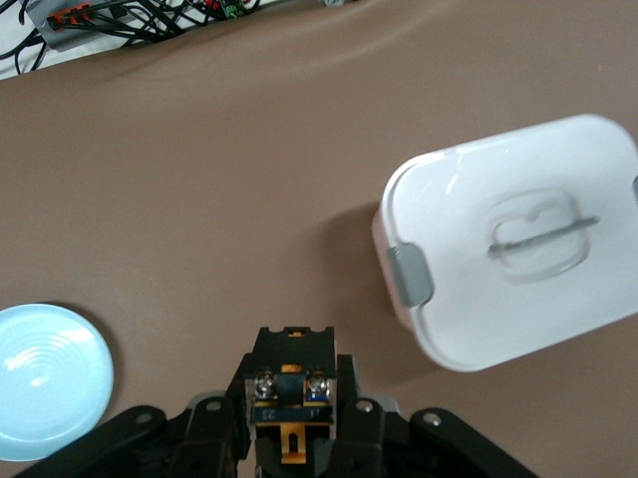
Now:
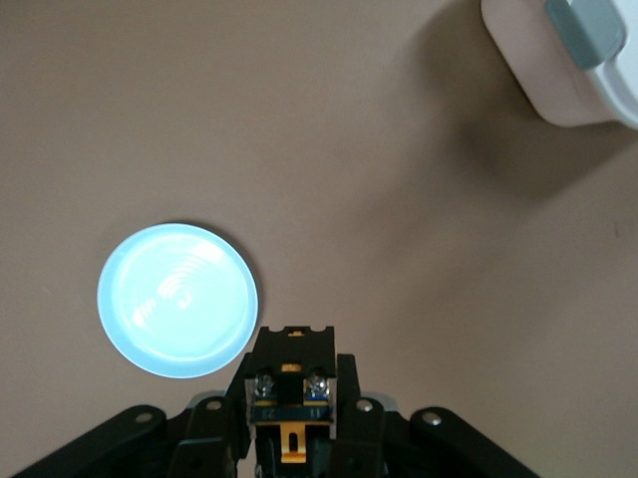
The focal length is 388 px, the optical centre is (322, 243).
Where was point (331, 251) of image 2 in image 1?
[194, 375]
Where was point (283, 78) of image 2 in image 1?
[206, 220]
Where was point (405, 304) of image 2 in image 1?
hidden
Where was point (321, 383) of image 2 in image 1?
moved
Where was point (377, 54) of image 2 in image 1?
[286, 227]
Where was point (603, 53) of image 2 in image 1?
[415, 300]
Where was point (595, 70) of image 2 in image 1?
[410, 309]
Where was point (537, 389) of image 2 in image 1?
out of view
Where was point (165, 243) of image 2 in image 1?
[47, 322]
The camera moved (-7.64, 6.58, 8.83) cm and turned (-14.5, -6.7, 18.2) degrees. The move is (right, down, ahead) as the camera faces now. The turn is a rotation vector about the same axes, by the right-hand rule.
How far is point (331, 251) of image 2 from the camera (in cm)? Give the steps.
Same point in image 1: (194, 375)
Lens distortion: small
Without the rotation = (194, 375) rotated by (14.5, 6.7, -18.2) degrees = (277, 295)
Parallax in x = 277 - 331 = -54 px
Pixels from centre = 277 - 322 = -45 px
Depth = (focal length * move right - pixels from centre * move ahead) / parallax = (388 * (-7.64) - (-45) * 8.83) / (-54) = (-2964.32 - (-397.35)) / (-54) = -2566.97 / (-54) = 47.5 cm
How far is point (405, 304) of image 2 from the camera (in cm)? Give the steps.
Same point in image 1: hidden, so can't triangulate
Estimated depth: about 47.6 cm
